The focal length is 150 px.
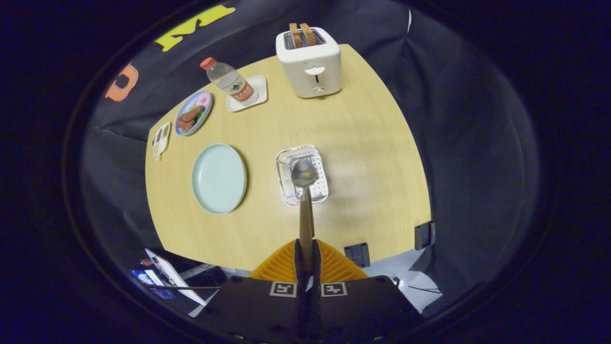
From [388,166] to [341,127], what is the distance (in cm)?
14.7

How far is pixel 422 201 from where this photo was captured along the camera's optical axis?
0.280 meters

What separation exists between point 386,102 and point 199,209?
647 millimetres

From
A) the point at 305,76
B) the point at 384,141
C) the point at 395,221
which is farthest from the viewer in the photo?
the point at 384,141

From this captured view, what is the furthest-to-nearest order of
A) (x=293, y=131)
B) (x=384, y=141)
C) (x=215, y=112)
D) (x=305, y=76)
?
1. (x=215, y=112)
2. (x=293, y=131)
3. (x=384, y=141)
4. (x=305, y=76)

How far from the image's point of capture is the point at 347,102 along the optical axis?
33.8 centimetres

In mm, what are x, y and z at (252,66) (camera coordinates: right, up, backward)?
(-215, 467, -402)

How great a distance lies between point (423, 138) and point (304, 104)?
1.108 ft

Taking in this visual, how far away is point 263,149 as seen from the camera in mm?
358

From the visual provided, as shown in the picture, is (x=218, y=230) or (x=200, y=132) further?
(x=200, y=132)

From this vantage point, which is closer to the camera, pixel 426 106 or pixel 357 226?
pixel 357 226

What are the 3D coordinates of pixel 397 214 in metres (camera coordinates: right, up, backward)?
(0.193, -0.101, -0.288)

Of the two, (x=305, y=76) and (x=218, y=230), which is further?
(x=218, y=230)

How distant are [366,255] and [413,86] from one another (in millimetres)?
707

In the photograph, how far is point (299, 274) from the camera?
0.079 m

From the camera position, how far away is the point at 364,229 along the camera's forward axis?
0.297m

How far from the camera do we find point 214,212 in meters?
0.339

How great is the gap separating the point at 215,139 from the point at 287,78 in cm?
30.4

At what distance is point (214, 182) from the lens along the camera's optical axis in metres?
0.369

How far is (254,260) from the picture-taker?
13.23 inches

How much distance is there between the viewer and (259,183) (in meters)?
0.350

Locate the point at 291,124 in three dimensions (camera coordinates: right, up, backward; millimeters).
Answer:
(-45, 141, -355)

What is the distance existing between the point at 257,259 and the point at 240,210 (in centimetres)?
16.1
